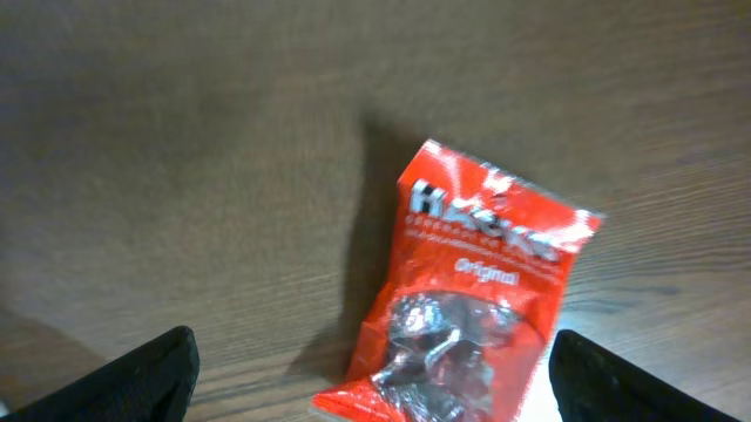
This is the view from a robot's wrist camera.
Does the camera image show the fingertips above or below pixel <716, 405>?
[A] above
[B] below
[A] above

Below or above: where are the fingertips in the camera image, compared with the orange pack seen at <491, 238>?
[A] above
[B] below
[B] below

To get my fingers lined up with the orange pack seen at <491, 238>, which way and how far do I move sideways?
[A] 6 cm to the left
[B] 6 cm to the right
[B] 6 cm to the right

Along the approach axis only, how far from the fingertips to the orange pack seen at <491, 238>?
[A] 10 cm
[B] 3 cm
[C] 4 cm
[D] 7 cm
[A] 10 cm

